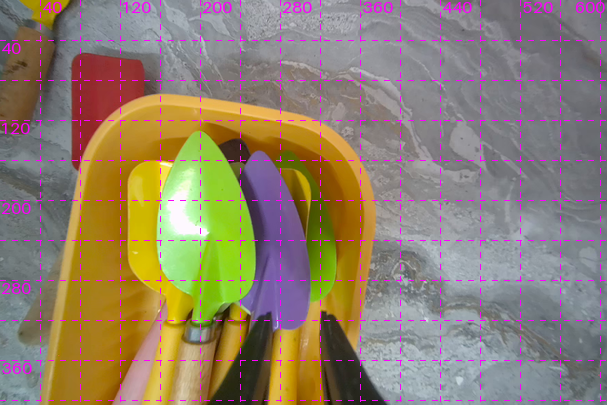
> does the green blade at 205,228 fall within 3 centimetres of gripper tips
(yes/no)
no
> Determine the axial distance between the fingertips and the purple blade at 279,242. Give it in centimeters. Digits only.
4
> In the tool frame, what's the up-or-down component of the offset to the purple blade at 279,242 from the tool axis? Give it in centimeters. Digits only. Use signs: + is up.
+1
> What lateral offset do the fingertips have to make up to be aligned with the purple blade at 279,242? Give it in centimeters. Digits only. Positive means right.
-1
